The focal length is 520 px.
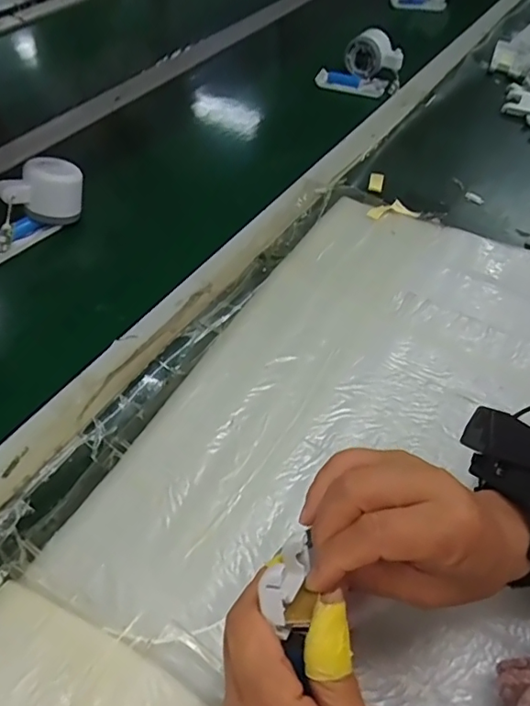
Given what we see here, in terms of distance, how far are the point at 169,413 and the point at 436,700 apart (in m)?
0.265

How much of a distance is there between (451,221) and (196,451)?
1.277 feet

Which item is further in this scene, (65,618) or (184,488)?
(184,488)

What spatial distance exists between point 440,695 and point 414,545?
0.142 m

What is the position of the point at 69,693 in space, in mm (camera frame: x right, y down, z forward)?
(-113, 196, 297)

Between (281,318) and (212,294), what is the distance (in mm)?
75

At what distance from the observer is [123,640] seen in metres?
0.317

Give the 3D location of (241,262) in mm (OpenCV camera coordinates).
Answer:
(-24, -93, 530)

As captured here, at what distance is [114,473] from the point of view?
15.32 inches

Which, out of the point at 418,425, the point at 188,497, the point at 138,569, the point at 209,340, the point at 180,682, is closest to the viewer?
the point at 180,682

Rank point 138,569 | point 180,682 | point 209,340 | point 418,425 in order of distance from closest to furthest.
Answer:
point 180,682 < point 138,569 < point 418,425 < point 209,340

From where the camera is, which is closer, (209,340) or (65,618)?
(65,618)

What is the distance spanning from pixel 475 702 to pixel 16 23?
3.739 ft

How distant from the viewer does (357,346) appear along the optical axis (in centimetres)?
46.5

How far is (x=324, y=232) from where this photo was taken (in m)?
0.552

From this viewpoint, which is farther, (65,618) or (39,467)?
(39,467)

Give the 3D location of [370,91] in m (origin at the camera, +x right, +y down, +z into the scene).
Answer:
(0.156, -0.386, 0.760)

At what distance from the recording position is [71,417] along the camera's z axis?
0.418 metres

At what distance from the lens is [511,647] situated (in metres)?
0.332

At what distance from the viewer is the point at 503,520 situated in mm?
274

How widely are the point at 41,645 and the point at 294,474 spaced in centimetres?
19.6

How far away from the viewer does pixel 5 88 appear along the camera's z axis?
5.387ft

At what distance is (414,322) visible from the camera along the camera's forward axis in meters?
0.481
